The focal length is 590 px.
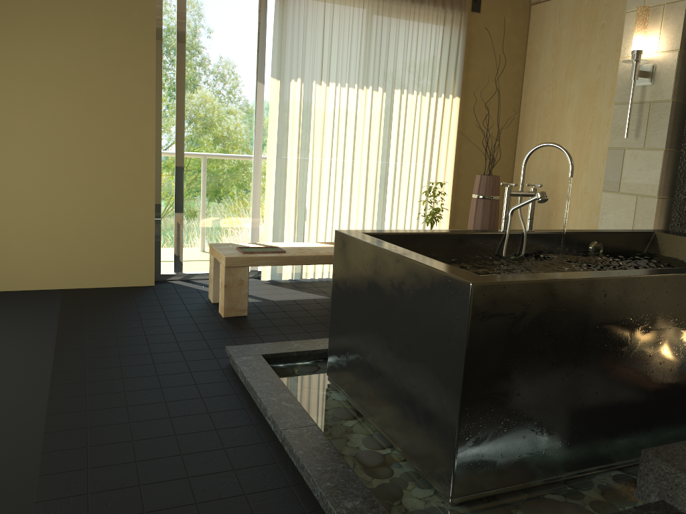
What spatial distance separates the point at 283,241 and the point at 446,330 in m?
3.07

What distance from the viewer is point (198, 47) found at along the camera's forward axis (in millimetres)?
4521

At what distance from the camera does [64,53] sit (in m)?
4.03

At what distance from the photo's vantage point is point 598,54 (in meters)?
4.73

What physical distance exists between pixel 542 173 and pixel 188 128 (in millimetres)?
3083

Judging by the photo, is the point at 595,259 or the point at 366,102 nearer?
the point at 595,259

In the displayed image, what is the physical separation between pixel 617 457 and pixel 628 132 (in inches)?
100

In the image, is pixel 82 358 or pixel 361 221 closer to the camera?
pixel 82 358

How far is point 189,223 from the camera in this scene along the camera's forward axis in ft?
15.5

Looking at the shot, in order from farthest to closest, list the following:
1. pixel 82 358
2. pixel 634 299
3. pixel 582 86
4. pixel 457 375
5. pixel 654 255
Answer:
1. pixel 582 86
2. pixel 654 255
3. pixel 82 358
4. pixel 634 299
5. pixel 457 375

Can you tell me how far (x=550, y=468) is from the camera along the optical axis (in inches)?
79.9

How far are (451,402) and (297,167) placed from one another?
3.20 meters

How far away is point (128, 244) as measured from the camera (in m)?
4.41

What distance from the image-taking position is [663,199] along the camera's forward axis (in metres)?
3.91

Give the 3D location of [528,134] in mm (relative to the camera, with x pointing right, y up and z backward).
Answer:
(1715, 1050, -5479)

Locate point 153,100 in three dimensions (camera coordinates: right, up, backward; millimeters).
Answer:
(-1371, 1068, -4303)

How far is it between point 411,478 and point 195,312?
2.23 metres

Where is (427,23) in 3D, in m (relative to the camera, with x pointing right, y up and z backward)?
(0.72, 1.89, -5.01)

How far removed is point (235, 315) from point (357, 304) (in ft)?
5.07

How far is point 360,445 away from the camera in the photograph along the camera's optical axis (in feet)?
7.40

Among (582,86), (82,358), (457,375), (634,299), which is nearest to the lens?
(457,375)

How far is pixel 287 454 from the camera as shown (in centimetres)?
218

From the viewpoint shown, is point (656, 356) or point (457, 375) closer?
point (457, 375)
